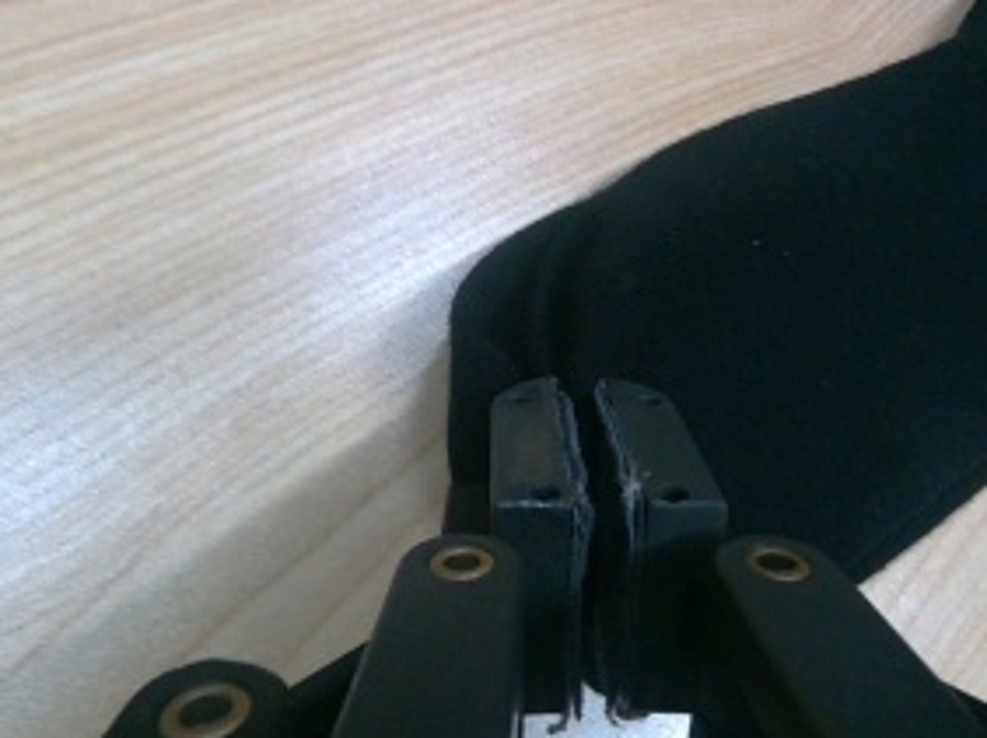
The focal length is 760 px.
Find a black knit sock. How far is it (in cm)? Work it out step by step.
Pixel: (922, 253)
Opposite edges: (785, 105), (968, 495)
Apparent size = √((968 − 785)² + (495 − 105)²) = 431 px
Actual size ≈ 8.9 cm
Depth = focal length × actual size ÷ apparent size = 760 × 8.9 ÷ 431 = 15.7 cm
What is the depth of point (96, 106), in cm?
12.0
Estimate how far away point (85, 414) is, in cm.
10.4
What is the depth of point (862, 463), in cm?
12.4
